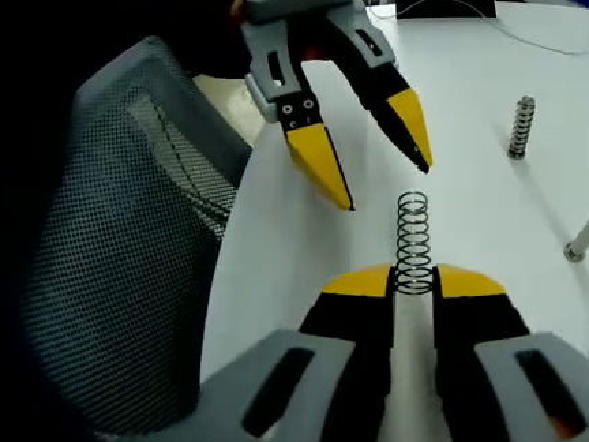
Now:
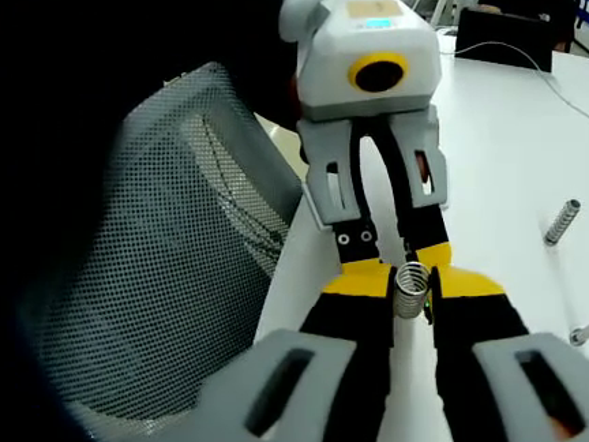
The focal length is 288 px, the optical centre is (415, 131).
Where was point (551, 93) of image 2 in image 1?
[499, 33]
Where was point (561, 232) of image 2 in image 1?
[523, 139]
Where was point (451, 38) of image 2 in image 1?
[391, 5]
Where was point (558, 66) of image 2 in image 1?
[502, 11]
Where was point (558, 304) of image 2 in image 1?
[540, 217]
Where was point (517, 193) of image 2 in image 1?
[471, 116]
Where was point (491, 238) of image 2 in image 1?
[449, 160]
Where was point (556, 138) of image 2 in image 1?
[507, 67]
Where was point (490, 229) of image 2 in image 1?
[446, 153]
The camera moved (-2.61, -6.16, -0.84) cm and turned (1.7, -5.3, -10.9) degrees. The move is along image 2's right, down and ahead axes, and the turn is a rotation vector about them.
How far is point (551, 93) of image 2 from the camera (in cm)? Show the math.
Match in image 1: (499, 33)
Lens distortion: too large to triangulate
Depth by eye ≈ 51.3 cm
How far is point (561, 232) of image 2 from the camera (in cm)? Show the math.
Match in image 1: (523, 139)
Lens distortion: too large to triangulate
Depth by eye ≈ 23.4 cm
